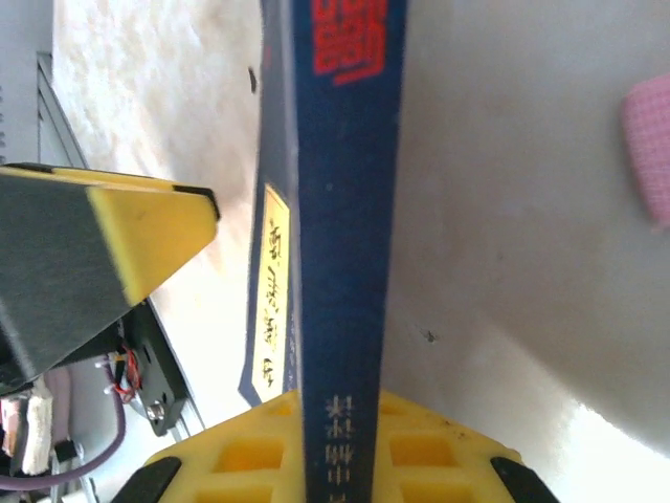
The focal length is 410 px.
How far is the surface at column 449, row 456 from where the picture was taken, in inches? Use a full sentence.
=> Relative to the camera, the surface at column 449, row 456 sits at a depth of 2.5 inches.
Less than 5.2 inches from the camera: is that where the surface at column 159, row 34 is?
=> no
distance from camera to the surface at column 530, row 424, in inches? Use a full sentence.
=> The camera sees the surface at column 530, row 424 at a depth of 4.1 inches.
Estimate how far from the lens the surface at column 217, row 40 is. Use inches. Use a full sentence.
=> The surface at column 217, row 40 lies at roughly 7.1 inches from the camera.
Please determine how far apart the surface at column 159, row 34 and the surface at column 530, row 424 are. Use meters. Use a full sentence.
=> A straight line from the surface at column 159, row 34 to the surface at column 530, row 424 would be 0.247 meters long.
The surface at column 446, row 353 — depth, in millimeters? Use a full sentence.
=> From the lens, the surface at column 446, row 353 is about 118 millimeters away.
